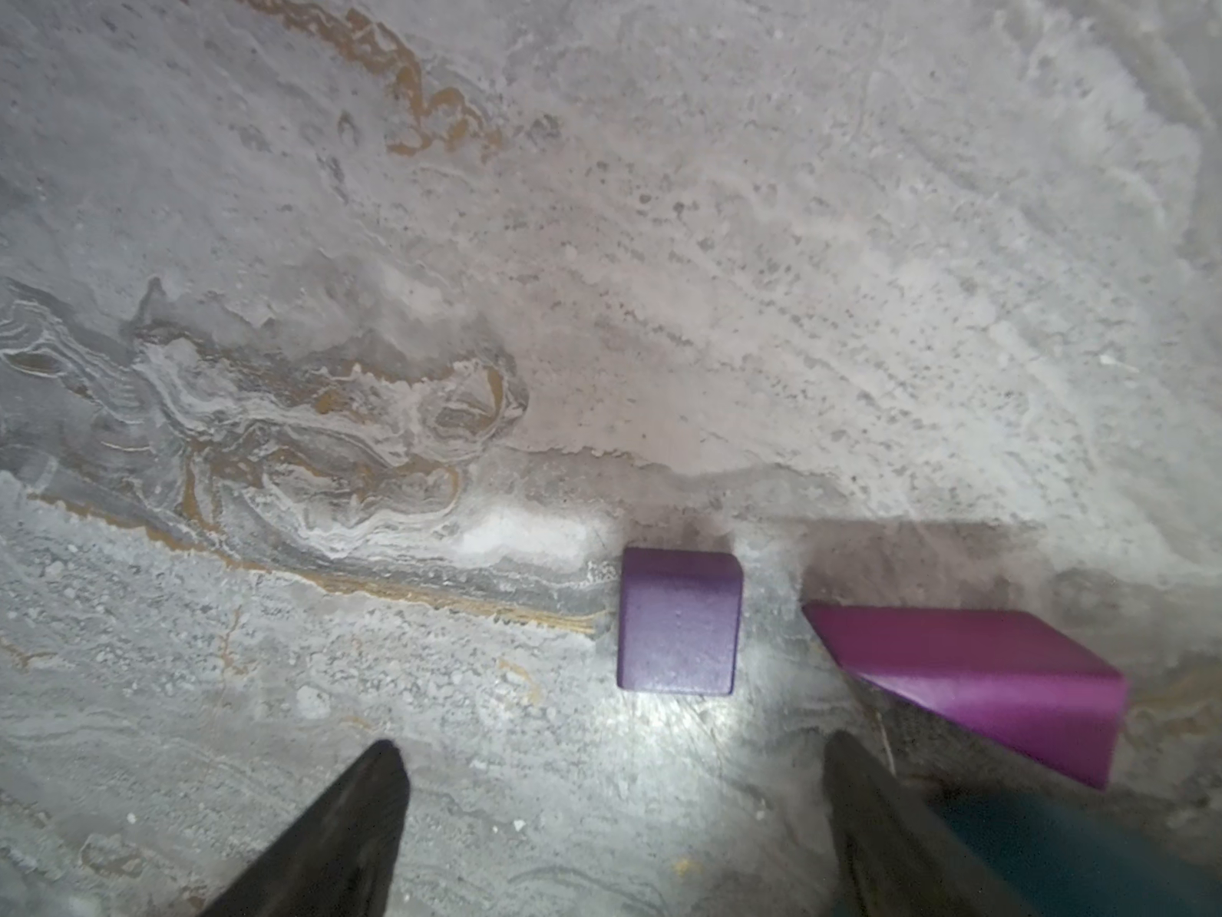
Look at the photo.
how wide the small purple cube is? Tell me briefly. I'd put it at 2.9 centimeters.
What distance is the small purple cube from the camera at? Tell me briefly. Somewhere near 12.2 centimeters.
